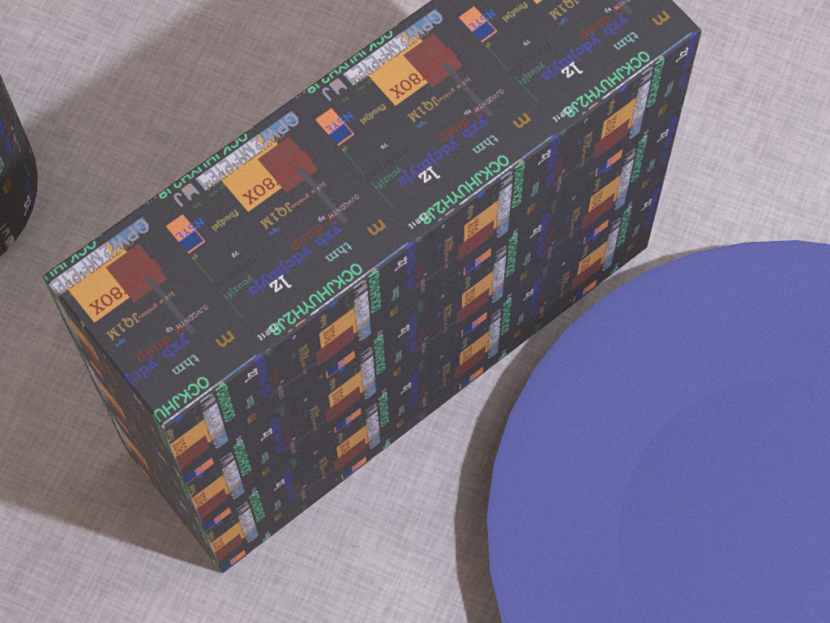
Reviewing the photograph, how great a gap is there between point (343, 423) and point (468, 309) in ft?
0.186

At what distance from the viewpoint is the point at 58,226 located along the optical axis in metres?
0.755

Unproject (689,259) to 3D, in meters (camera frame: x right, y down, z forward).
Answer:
(0.100, -0.019, 0.722)

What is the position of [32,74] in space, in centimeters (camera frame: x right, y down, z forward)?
(-15.0, -9.3, 77.9)

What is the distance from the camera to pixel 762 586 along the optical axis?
0.697m

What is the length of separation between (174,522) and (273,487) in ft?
0.211

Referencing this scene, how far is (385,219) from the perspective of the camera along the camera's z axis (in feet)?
1.878

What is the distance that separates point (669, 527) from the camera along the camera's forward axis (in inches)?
27.76

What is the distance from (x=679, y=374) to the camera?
2.369ft

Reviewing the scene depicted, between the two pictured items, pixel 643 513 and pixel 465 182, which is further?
pixel 643 513

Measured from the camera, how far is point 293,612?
699 millimetres

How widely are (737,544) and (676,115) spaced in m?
0.160

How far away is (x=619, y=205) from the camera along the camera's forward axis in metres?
0.681

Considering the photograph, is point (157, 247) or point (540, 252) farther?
point (540, 252)

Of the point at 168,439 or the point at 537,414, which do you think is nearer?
the point at 168,439

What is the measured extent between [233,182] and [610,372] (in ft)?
0.639

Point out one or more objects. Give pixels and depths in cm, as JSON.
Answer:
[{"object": "box", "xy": [374, 249], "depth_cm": 56.9}]

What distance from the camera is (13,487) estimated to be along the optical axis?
28.23 inches
